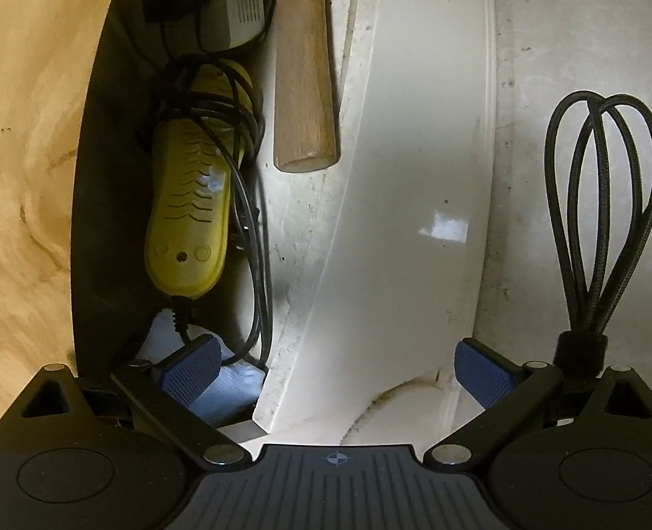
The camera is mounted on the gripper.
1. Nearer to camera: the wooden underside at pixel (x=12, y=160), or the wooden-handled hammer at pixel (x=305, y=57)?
The wooden underside.
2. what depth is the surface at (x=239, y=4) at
18.7 cm.
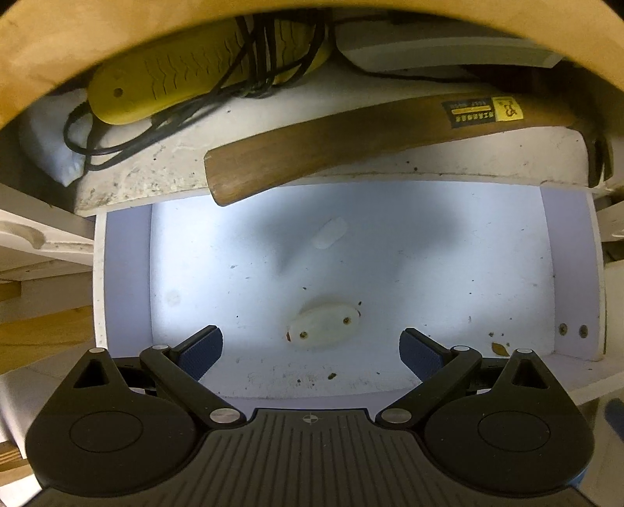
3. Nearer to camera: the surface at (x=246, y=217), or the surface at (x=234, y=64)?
The surface at (x=234, y=64).
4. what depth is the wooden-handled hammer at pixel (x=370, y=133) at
12.8 cm.
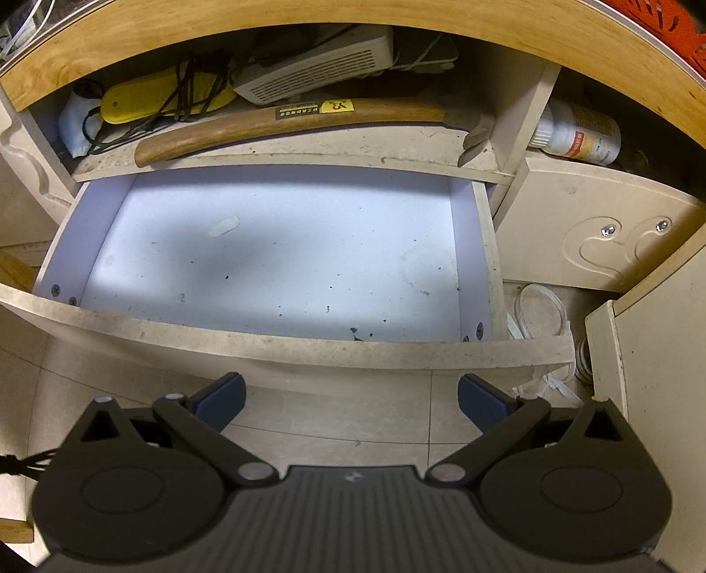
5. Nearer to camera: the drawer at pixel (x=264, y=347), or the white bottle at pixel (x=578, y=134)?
The drawer.
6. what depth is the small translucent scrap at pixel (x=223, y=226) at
29.5 cm.
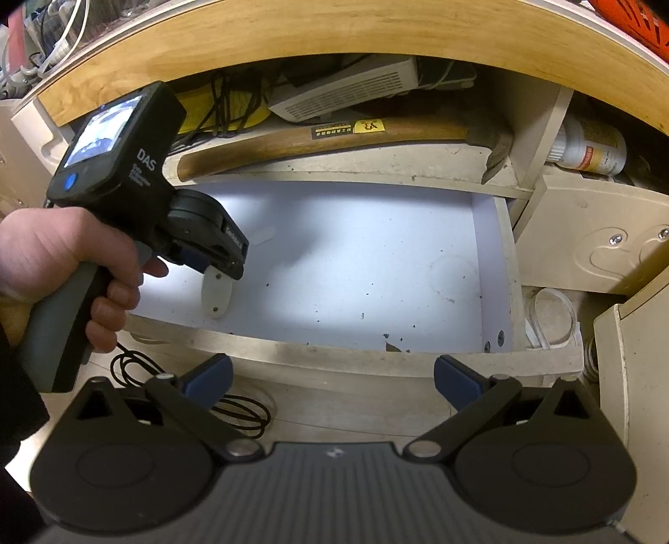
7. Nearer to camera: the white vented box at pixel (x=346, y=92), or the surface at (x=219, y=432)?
The surface at (x=219, y=432).
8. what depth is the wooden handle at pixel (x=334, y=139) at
23.1 cm.
